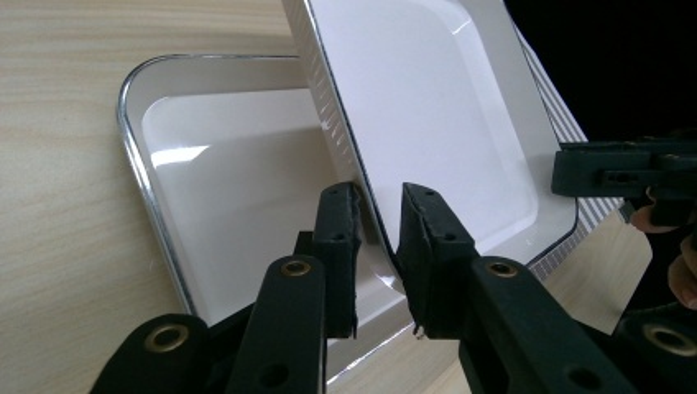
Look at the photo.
**Is the separation between point (x=257, y=25) and the camera under 5 in?**
no

**Is the separation between point (x=392, y=345) and the camera under 11 in?**
yes

**Is the separation between point (x=431, y=304) and the camera under 1 in?**
no

**Is the separation between point (x=222, y=348) and the camera under 1.3 in?**
no

**Is the separation between point (x=2, y=214) and the camera under 2.3 in?**
no

